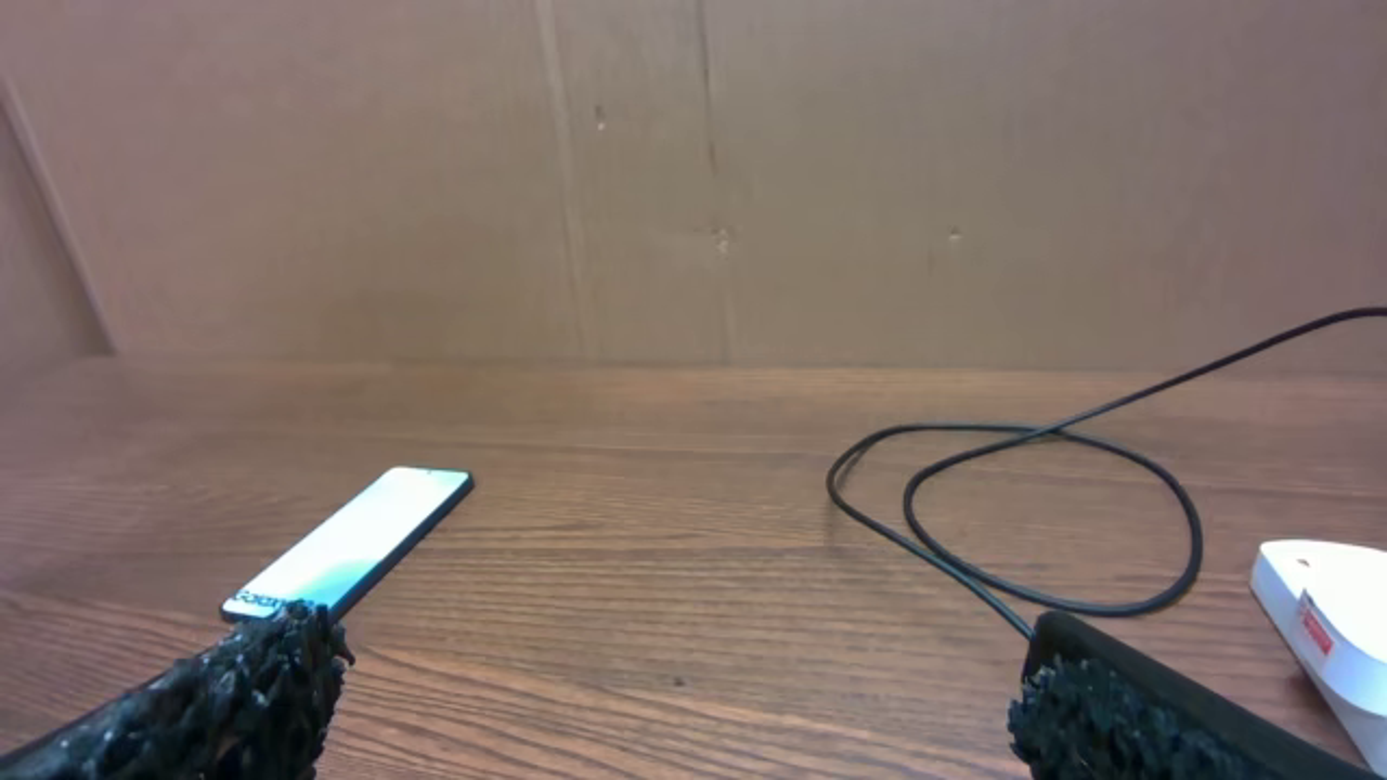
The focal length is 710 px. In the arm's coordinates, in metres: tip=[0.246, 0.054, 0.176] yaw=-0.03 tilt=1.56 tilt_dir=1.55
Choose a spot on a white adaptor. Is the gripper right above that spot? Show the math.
White adaptor: at (1312, 605)
Going straight down, the gripper lands: below the picture
Gap right in the picture: about 0.228 m
Gap up in the picture: about 0.140 m
Picture right, in the arm's axes = (cos(yaw), sin(yaw)) = (cos(-0.03), sin(-0.03)) = (1.000, -0.030)
Picture up, in the arm's axes = (-sin(yaw), cos(yaw)) = (0.030, 1.000)
Move = gap right * picture right + gap up * picture up = 0.228 * (1.000, -0.030) + 0.140 * (0.030, 1.000) = (0.232, 0.133) m
Target = tip + move = (0.246, 0.054) + (0.232, 0.133) = (0.478, 0.187) m
Length of the move = sqrt(0.232^2 + 0.133^2) = 0.267 m
Lined up (within 0.02 m)? 0.267 >= 0.02, so no
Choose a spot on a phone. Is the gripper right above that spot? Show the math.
Phone: at (330, 570)
Going straight down, the gripper lands: below the picture
Gap right in the picture: about -0.237 m
Gap up in the picture: about 0.258 m
Picture right, in the arm's axes = (cos(yaw), sin(yaw)) = (cos(-0.03), sin(-0.03)) = (1.000, -0.030)
Picture up, in the arm's axes = (-sin(yaw), cos(yaw)) = (0.030, 1.000)
Move = gap right * picture right + gap up * picture up = -0.237 * (1.000, -0.030) + 0.258 * (0.030, 1.000) = (-0.229, 0.265) m
Target = tip + move = (0.246, 0.054) + (-0.229, 0.265) = (0.017, 0.319) m
Length of the move = sqrt((-0.229)^2 + 0.265^2) = 0.350 m
Lined up (within 0.02 m)? 0.350 >= 0.02, so no
